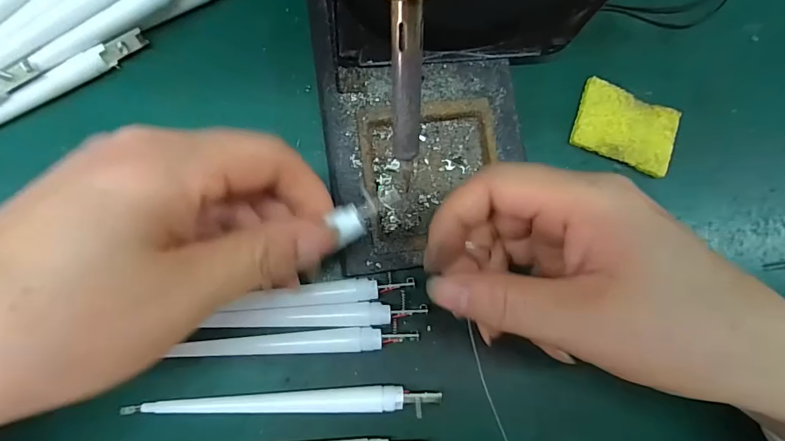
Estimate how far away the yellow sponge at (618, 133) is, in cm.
23.6
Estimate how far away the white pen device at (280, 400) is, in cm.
19.8
